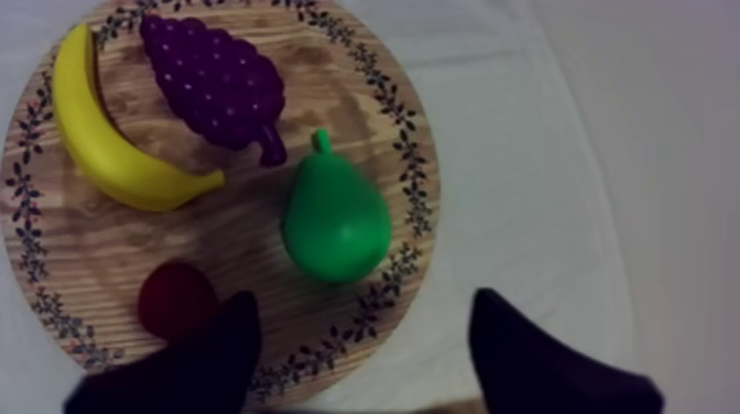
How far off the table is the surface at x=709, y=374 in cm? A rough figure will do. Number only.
9
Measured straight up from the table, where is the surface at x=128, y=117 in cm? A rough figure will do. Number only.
0
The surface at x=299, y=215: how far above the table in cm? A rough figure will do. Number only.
4
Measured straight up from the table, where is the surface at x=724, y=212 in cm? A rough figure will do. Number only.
12
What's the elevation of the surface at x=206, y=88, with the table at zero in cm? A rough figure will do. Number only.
5
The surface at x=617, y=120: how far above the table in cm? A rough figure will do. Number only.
4
